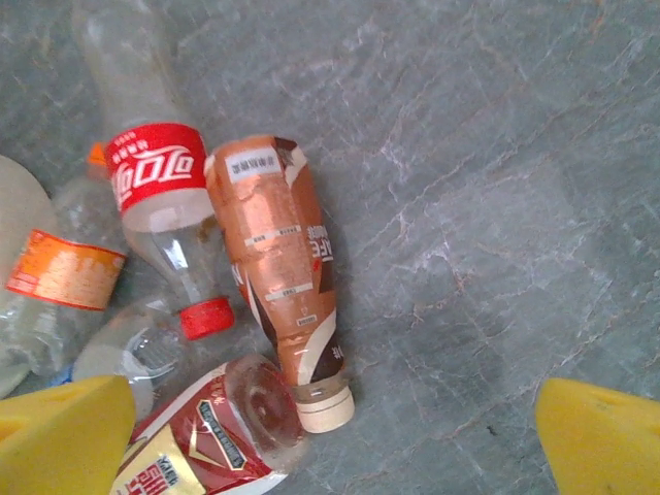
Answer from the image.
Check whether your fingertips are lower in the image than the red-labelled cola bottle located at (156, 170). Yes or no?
yes
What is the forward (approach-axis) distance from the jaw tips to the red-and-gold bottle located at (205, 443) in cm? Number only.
6.6
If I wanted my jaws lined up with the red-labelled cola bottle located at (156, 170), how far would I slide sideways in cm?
left: 10.2
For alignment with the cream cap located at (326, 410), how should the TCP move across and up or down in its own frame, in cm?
left: 0.5, down: 10.3
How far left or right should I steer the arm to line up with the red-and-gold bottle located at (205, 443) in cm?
left: 6.4
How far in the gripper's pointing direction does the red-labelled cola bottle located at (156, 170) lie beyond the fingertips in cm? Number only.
15.5
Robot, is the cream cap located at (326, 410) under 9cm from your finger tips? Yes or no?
no
